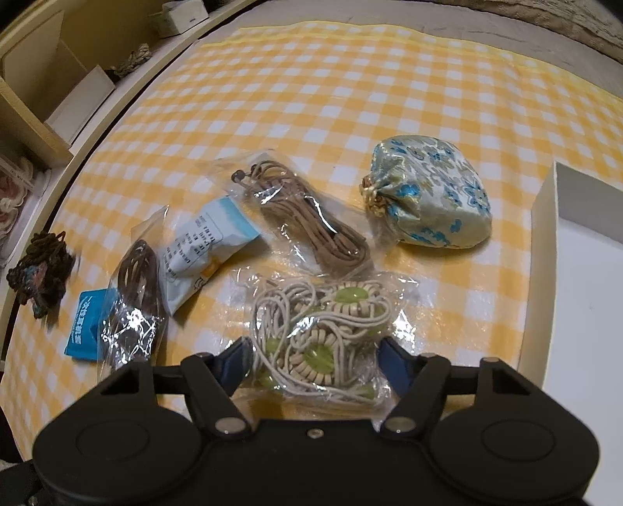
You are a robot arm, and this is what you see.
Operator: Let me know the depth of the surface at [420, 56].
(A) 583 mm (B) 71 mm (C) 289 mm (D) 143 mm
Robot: C
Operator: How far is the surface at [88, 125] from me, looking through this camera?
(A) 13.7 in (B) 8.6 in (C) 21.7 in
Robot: A
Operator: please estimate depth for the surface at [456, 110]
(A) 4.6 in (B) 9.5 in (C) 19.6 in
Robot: B
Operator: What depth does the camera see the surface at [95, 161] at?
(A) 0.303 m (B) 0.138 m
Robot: A
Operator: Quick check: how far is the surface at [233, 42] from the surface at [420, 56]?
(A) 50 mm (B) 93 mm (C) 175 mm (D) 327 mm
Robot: D
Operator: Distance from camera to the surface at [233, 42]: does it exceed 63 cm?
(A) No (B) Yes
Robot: A
